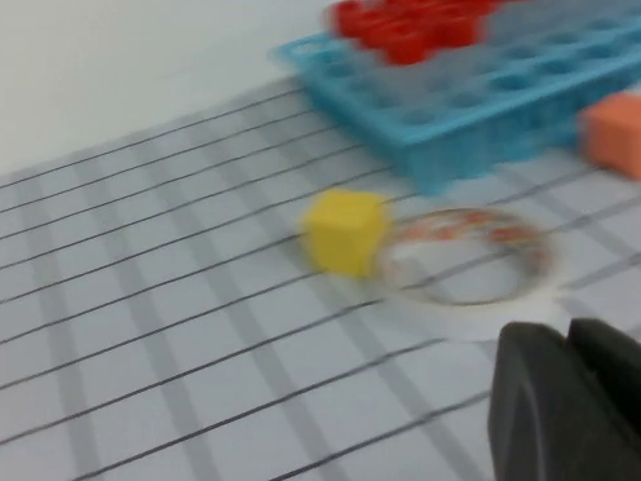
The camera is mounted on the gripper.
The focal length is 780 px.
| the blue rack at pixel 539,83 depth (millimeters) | 480 |
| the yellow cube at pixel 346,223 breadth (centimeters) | 4.2 |
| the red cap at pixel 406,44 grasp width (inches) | 0.9 |
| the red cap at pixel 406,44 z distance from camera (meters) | 0.435 |
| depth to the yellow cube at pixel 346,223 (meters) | 0.418 |
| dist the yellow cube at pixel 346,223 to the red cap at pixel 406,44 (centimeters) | 10.5 |
